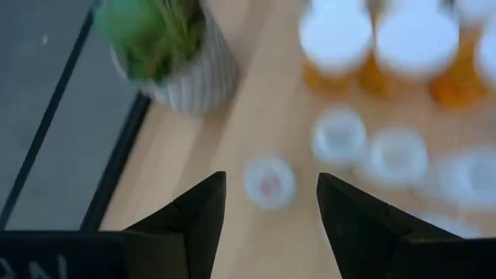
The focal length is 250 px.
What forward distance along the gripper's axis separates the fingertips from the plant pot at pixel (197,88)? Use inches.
About 8.4 inches along the axis.
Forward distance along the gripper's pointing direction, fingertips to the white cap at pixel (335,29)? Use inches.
3.0 inches.
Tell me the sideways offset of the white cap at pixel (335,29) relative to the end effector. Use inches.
1.7 inches to the right, approximately.
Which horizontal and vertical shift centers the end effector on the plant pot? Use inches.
Adjust 3.0 inches to the left and 0.5 inches up.
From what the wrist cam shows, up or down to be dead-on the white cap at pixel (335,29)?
Up in the wrist-cam view.
